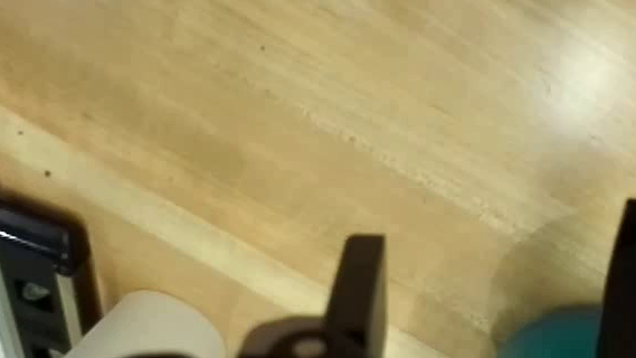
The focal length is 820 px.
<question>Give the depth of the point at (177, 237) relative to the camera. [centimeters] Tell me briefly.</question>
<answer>The camera is separated from the point at (177, 237) by 37.0 cm.</answer>
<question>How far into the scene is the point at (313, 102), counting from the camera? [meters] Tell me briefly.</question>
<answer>From where the picture was taken, the point at (313, 102) is about 0.287 m away.</answer>
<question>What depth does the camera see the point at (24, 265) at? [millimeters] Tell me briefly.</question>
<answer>Along the camera's viewing axis, the point at (24, 265) is 403 mm out.</answer>
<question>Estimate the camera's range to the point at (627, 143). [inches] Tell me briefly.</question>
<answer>The point at (627, 143) lies at roughly 9.6 in from the camera.</answer>
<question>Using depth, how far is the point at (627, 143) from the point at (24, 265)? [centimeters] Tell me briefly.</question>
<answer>The point at (24, 265) lies at a distance from the point at (627, 143) of about 28.2 cm.</answer>
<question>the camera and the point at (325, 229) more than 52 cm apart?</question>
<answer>no</answer>
